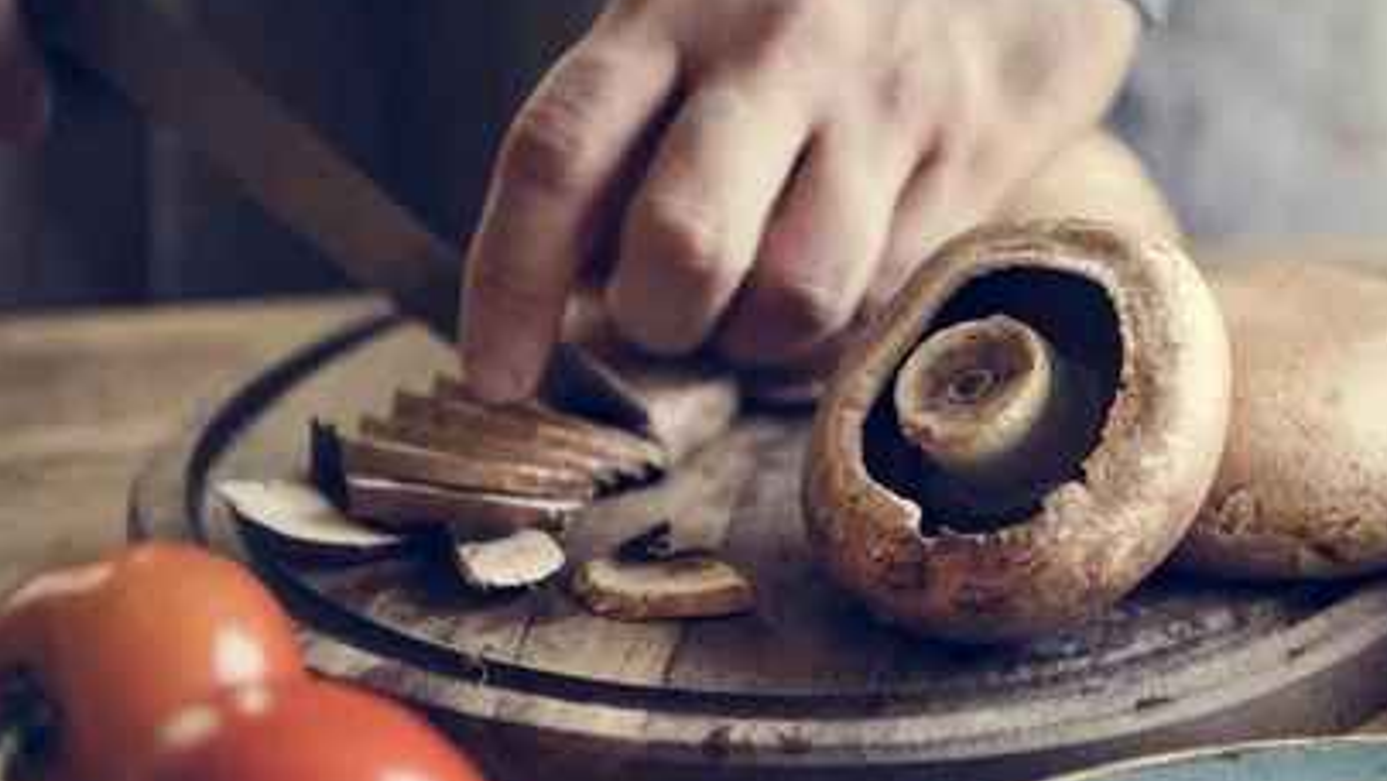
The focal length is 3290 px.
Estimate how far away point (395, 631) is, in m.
0.60
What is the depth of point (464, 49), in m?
0.86
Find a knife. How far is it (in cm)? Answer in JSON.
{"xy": [261, 138], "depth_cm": 66.9}
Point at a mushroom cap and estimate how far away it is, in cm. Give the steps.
Position in the image: (1073, 512)
Edge pixels: (864, 604), (1193, 265)
Size in pixels = √((1193 − 864)² + (604 − 265)²) = 472 px
Real size ≈ 8.3 cm
Depth = focal length × real size ÷ size in pixels = 3290 × 8.3 ÷ 472 = 57.9 cm
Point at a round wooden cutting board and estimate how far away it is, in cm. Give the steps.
Position in the image: (768, 669)
Edge pixels: (131, 525), (1375, 710)
Size in pixels = √((1375 − 131)² + (710 − 525)²) = 1258 px
Real size ≈ 22.3 cm
Depth = focal length × real size ÷ size in pixels = 3290 × 22.3 ÷ 1258 = 58.3 cm
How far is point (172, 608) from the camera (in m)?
0.52
